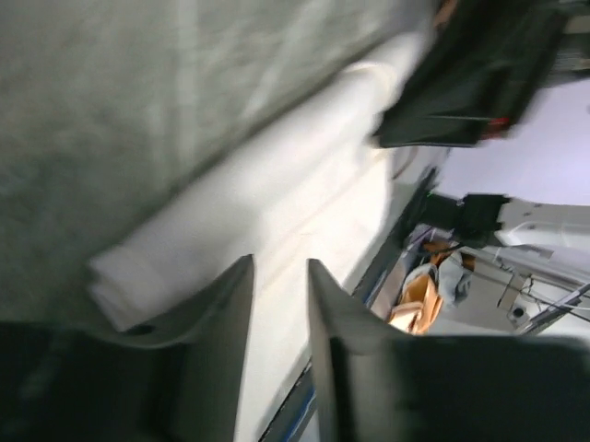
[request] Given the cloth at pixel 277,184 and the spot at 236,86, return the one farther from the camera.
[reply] The cloth at pixel 277,184.
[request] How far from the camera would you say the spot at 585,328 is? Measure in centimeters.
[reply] 81.8 cm.
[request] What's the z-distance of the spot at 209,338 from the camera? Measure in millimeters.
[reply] 74 mm.
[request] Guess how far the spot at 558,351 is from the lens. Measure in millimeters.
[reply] 33 mm.
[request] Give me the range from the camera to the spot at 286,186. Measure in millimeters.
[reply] 170 mm.
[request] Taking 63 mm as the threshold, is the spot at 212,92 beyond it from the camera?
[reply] Yep.
